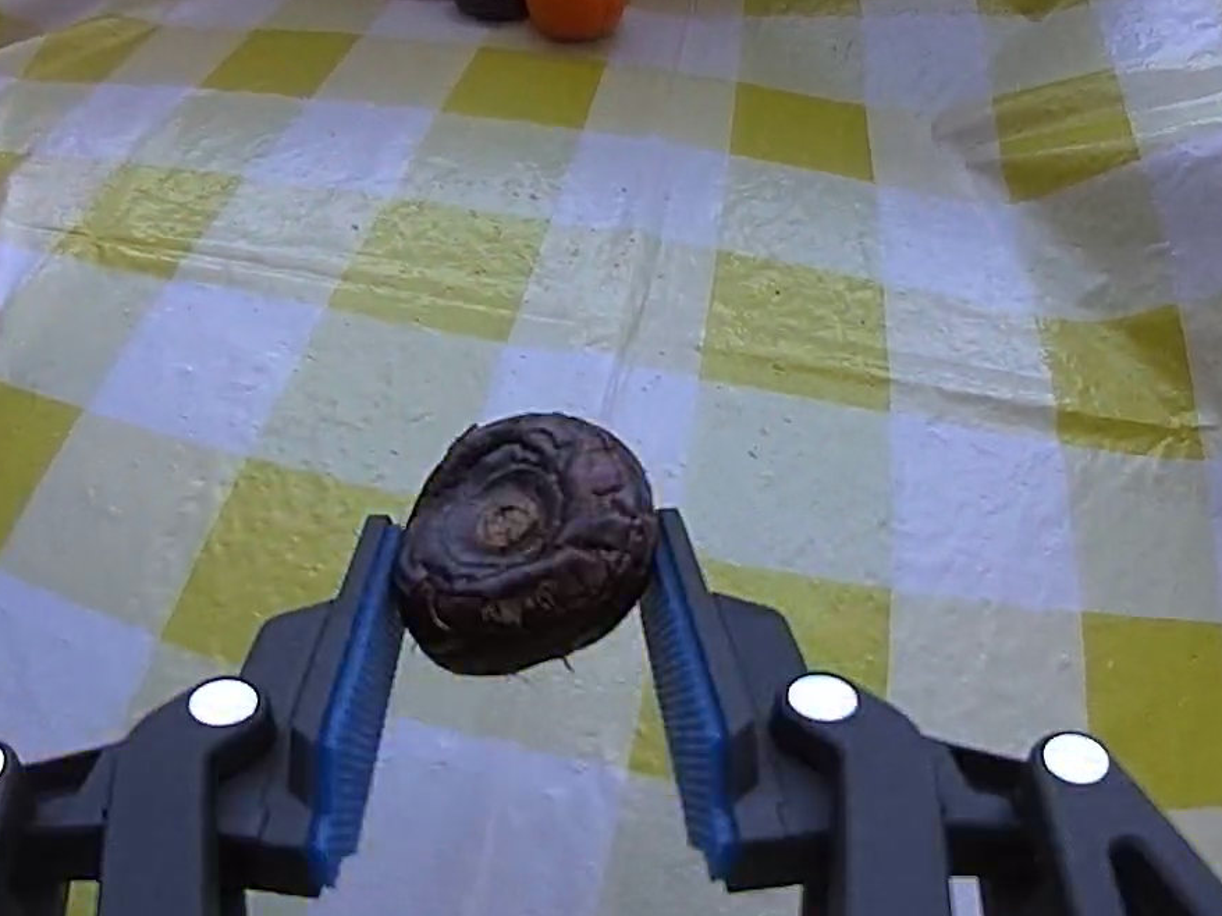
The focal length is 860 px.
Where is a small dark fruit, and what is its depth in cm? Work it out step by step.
Pixel: (526, 547)
Edge pixels: (394, 577), (653, 505)
Size in pixels = √((653 - 394)² + (577 - 505)²) = 269 px
Actual size ≈ 3.5 cm
Distance from the camera = focal length × actual size / size in pixels = 860 × 3.5 / 269 = 11.2 cm
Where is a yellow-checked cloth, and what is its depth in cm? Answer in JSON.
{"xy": [1090, 284], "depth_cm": 26.0}
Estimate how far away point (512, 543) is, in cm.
10.8
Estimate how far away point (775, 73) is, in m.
0.36
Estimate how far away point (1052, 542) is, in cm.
20.0
